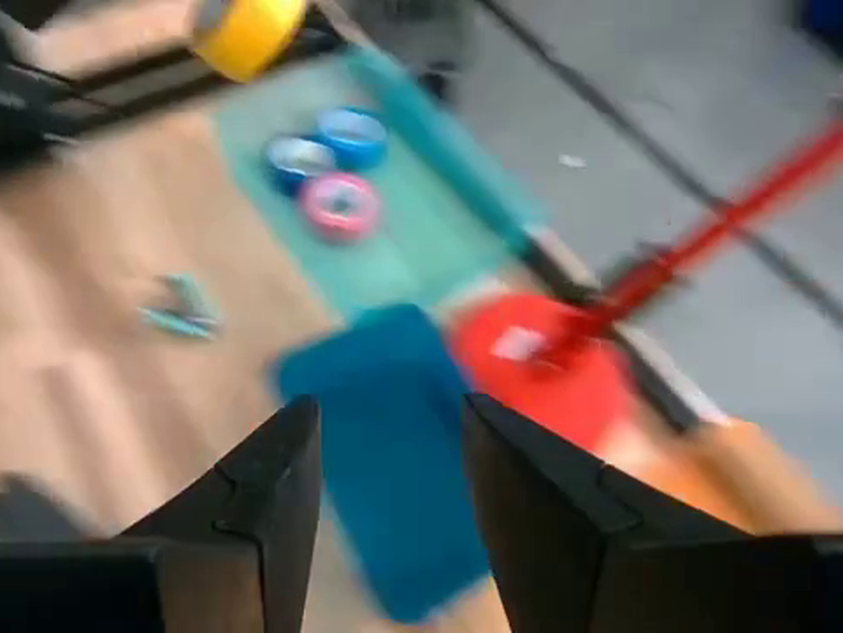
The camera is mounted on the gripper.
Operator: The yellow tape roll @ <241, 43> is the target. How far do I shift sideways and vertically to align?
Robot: left: 5.7 centimetres, then up: 8.2 centimetres
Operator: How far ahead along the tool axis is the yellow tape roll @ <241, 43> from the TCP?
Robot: 18.0 centimetres
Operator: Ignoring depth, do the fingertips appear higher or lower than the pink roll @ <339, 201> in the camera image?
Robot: lower
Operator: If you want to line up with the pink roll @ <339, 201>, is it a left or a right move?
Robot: left
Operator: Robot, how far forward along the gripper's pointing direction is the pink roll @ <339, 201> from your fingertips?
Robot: 43.4 centimetres
